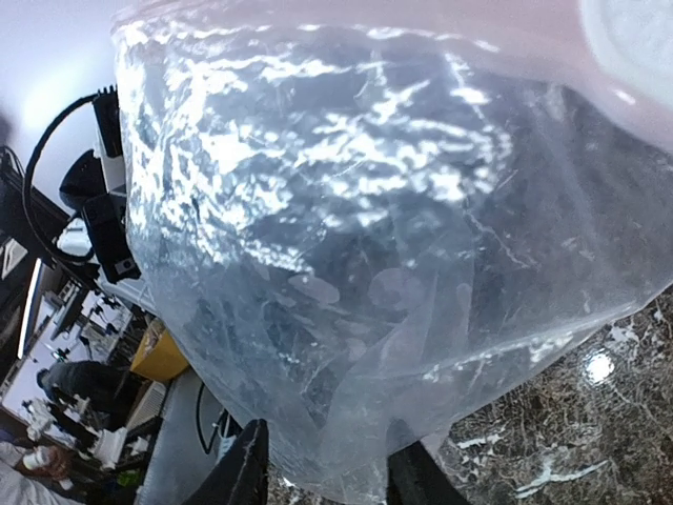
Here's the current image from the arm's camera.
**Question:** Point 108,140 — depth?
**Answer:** approximately 22.4 cm

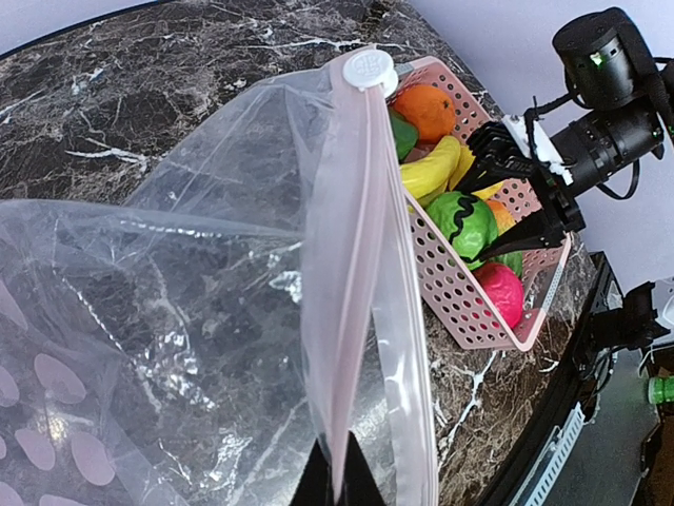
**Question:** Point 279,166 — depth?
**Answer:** approximately 33.2 cm

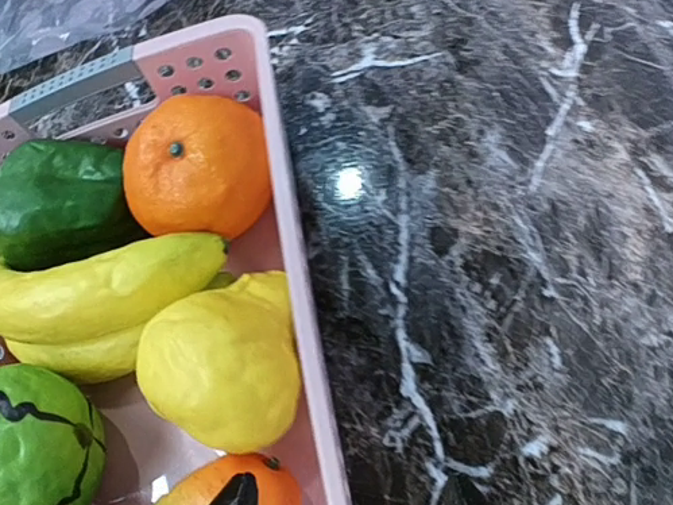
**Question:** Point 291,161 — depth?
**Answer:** approximately 25.6 cm

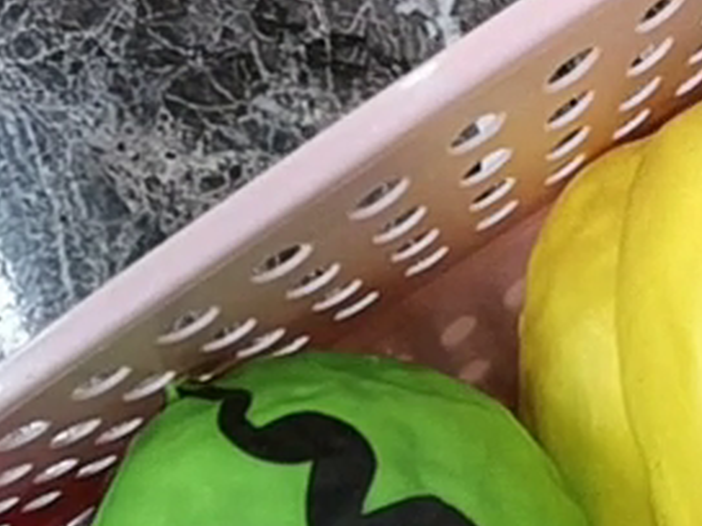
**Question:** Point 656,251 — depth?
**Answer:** approximately 11.2 cm

